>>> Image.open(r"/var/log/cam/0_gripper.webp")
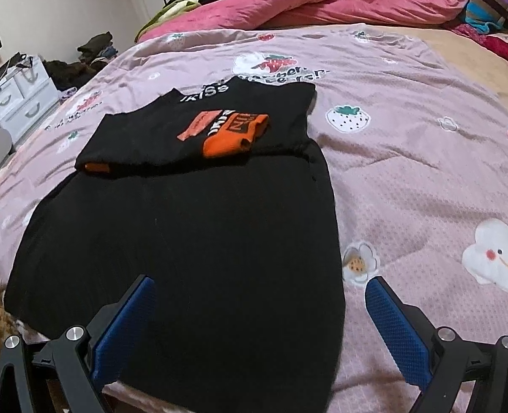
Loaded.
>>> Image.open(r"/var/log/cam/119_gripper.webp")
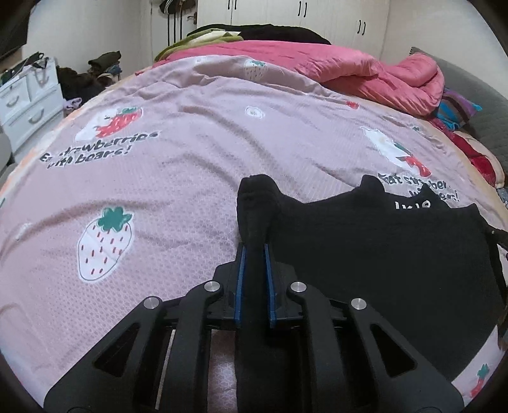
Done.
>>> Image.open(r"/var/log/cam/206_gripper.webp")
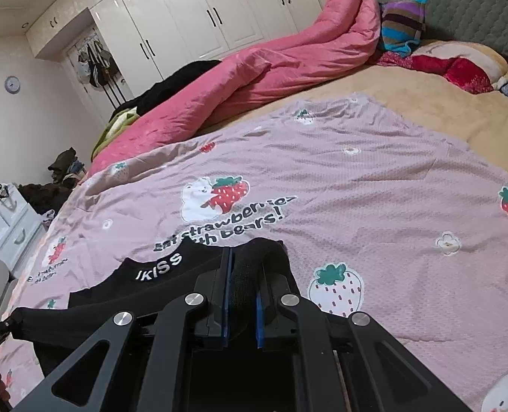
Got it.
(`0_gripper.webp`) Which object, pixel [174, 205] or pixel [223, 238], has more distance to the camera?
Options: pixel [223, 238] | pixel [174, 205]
pixel [174, 205]
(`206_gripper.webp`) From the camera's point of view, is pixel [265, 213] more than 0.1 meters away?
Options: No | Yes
Yes
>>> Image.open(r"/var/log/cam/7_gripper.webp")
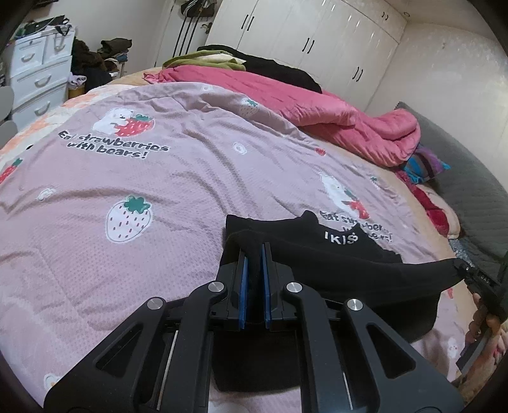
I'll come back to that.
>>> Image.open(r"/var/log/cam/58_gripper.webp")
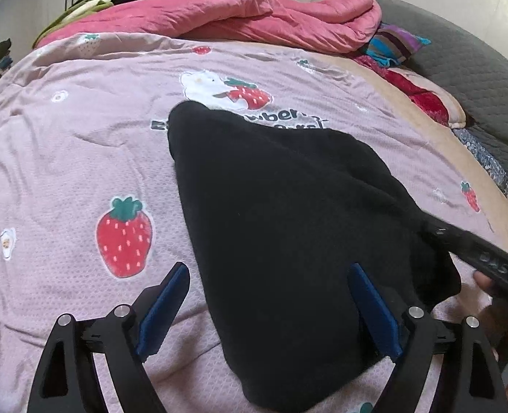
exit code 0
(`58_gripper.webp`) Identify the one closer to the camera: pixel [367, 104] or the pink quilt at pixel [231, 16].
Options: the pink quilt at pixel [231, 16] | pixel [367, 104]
pixel [367, 104]
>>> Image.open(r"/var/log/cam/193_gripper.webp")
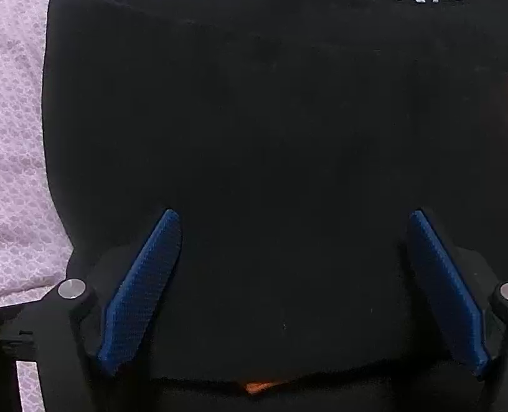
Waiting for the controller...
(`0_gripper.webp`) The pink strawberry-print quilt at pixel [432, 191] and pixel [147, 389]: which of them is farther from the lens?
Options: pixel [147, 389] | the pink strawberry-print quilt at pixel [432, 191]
the pink strawberry-print quilt at pixel [432, 191]
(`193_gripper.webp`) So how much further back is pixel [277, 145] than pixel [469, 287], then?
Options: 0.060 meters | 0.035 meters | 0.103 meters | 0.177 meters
0.060 meters
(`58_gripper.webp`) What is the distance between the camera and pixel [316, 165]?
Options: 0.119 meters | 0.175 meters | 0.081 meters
0.175 meters
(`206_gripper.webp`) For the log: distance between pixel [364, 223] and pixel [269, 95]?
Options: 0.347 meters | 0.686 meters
0.686 meters
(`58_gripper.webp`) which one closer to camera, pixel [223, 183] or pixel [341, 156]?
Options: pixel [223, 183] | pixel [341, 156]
pixel [223, 183]
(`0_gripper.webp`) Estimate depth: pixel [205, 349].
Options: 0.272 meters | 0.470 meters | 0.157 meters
0.157 meters
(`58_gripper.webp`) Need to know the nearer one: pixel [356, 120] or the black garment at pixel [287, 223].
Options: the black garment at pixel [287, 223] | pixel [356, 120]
the black garment at pixel [287, 223]
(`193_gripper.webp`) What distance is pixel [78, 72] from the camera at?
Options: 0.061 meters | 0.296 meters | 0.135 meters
0.135 meters
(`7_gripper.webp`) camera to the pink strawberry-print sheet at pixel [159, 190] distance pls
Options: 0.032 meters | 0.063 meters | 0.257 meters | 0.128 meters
0.257 meters
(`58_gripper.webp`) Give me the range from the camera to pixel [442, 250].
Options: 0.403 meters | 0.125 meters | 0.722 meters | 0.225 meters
0.125 meters
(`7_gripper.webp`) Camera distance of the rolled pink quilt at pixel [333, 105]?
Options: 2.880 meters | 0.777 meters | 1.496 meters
0.777 meters
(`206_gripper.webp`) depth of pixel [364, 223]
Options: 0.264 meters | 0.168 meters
0.264 meters
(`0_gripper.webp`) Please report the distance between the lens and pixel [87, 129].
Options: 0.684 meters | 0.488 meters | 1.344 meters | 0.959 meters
0.488 meters
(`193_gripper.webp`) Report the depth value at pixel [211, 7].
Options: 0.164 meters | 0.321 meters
0.164 meters
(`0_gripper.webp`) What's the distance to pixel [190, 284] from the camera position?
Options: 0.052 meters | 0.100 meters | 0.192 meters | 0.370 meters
0.192 meters
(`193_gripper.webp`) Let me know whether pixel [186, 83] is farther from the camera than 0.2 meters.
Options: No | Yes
No
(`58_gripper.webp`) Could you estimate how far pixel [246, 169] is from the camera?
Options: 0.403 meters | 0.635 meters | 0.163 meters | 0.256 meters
0.163 meters
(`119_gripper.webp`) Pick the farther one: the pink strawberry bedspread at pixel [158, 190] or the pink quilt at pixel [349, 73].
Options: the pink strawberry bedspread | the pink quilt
the pink quilt
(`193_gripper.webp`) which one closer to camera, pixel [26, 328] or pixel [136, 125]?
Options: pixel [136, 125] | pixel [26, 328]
pixel [26, 328]
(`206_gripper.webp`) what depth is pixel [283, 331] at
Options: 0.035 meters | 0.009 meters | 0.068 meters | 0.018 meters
0.068 meters
